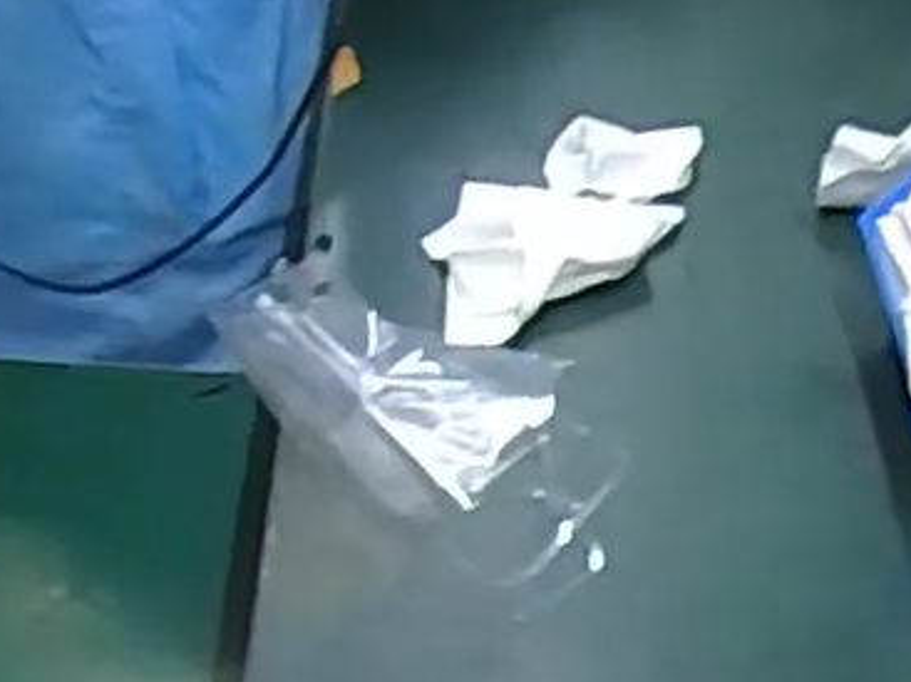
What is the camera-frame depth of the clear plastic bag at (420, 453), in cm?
58.5
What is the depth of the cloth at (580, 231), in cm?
65.8
